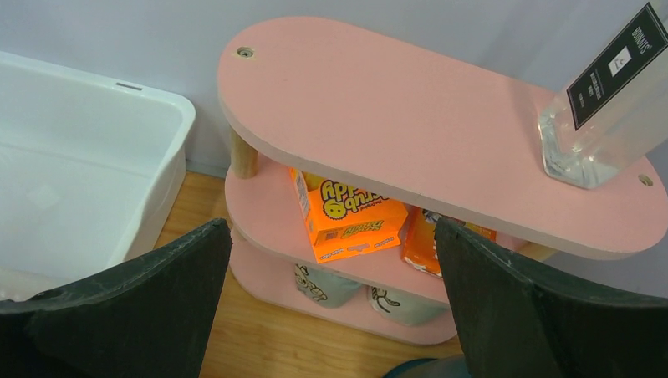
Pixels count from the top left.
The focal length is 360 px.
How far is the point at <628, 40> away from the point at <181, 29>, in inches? The point at <181, 29> lies at a distance from the point at <628, 40> of about 18.1 inches.
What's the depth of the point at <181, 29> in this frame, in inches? From where the picture was taken, the point at <181, 29> is about 17.8 inches away.
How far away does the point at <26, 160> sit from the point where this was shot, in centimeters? The point at <26, 160> has a depth from the camera of 57.4 centimeters.
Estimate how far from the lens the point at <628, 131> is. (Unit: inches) Along the camera's viewing axis, the point at <628, 131> is 9.7 inches out.
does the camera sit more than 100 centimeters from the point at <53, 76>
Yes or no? No.
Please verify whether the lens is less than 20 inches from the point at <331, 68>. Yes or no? Yes.
